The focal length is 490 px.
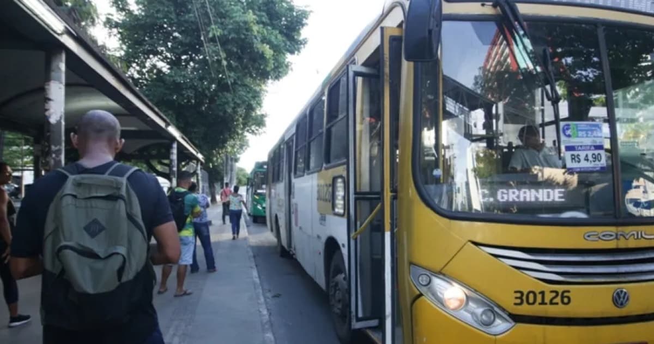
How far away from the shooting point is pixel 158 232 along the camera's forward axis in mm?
2369

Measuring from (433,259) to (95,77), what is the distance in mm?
4473

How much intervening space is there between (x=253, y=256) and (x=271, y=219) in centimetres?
176

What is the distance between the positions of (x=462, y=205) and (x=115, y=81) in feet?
15.9

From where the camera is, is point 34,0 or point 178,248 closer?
point 178,248

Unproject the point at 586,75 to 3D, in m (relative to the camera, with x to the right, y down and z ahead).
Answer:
(1.79, -0.67, 3.36)

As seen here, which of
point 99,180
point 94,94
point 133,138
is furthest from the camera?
point 133,138

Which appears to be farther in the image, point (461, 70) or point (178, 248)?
point (461, 70)

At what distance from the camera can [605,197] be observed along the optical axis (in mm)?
3195

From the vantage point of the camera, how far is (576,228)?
3.02 meters

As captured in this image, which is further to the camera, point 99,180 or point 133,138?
point 133,138

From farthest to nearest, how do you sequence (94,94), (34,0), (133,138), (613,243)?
(133,138)
(94,94)
(34,0)
(613,243)

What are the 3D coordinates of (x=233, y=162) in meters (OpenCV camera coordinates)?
(-8.68, -0.84, 45.06)

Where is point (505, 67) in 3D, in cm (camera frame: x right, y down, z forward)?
(123, -72, 336)

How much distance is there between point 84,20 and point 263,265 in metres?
6.48

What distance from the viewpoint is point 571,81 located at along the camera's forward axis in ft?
11.0

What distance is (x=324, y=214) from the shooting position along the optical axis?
5.90m

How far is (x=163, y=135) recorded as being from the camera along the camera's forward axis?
11.8m

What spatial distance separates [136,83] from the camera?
701 inches

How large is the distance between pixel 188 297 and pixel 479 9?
599 cm

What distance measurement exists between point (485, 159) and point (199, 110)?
54.3ft

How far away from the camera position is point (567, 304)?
2.92 m

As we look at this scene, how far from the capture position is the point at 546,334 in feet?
9.56
